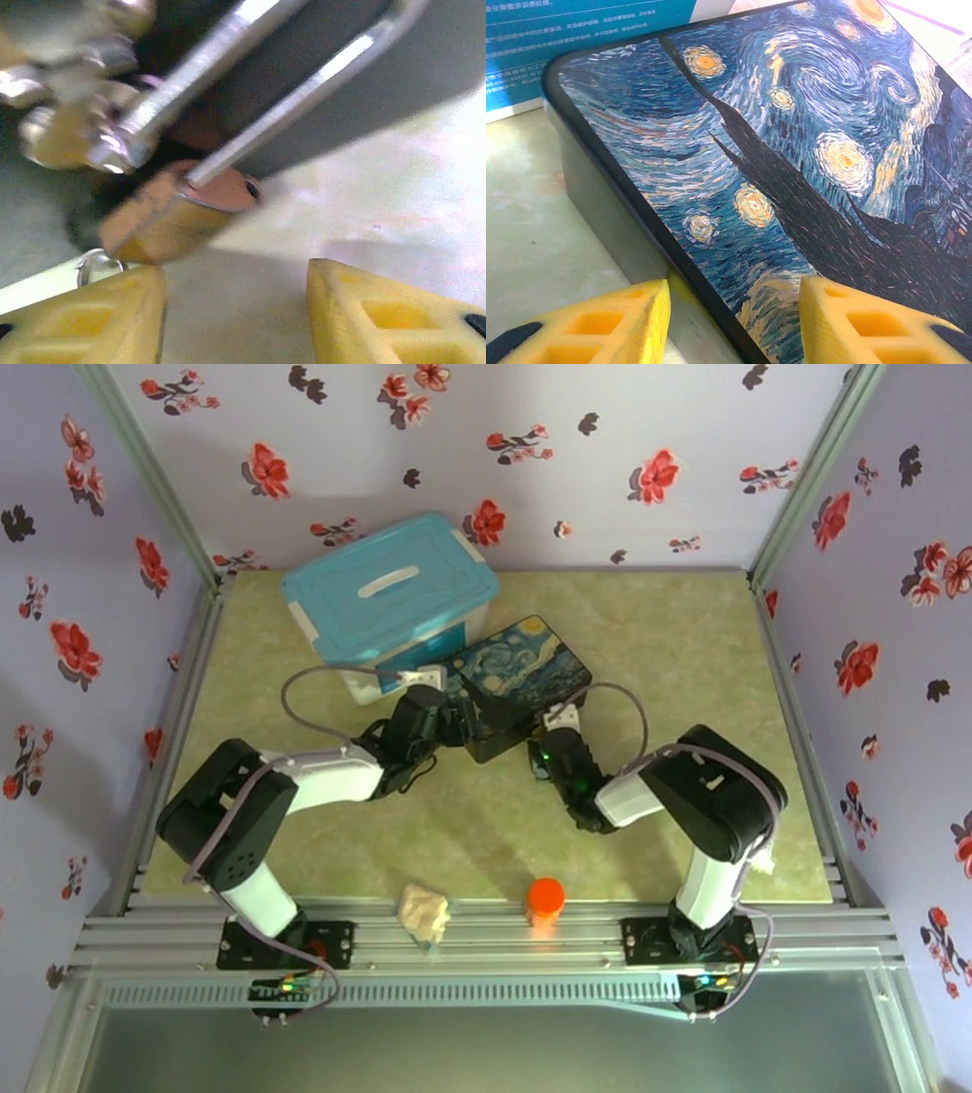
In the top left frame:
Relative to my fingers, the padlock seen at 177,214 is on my left.
